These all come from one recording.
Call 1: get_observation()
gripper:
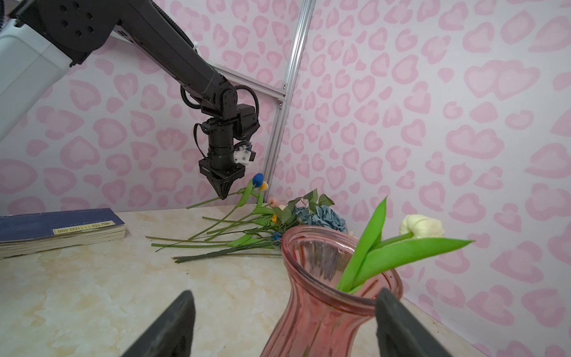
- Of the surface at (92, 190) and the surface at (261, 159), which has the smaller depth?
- the surface at (92, 190)
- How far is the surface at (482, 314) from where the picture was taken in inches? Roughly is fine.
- approximately 20 inches
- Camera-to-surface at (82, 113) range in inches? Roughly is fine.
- approximately 21 inches
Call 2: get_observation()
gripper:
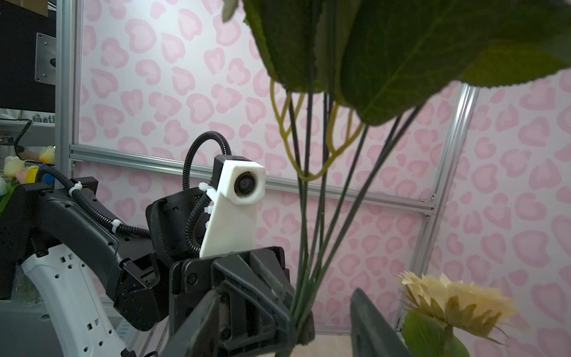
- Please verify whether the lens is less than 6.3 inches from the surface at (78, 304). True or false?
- false
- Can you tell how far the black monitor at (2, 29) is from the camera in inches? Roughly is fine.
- approximately 20 inches
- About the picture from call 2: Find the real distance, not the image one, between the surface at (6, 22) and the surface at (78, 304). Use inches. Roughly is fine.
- approximately 24 inches
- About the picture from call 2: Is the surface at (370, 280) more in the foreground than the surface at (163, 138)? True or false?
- false
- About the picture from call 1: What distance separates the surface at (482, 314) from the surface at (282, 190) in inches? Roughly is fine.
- approximately 25 inches
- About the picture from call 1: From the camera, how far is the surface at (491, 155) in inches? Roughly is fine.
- approximately 20 inches
